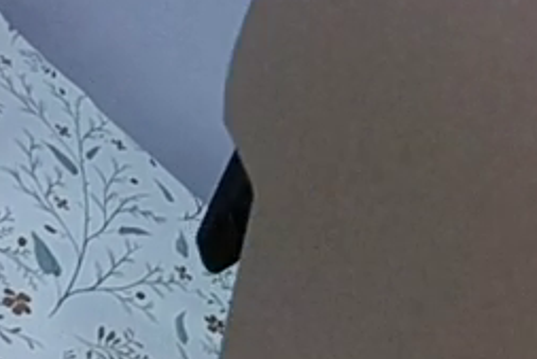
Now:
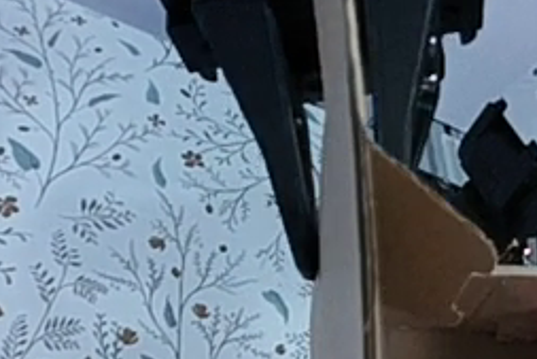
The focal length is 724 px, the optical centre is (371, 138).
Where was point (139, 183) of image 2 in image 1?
[160, 331]
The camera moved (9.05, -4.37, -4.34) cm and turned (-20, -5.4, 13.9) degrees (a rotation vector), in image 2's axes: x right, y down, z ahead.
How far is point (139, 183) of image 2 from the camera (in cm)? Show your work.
Same point in image 1: (160, 331)
Lens distortion: too large to triangulate
Depth by eye: about 49.6 cm
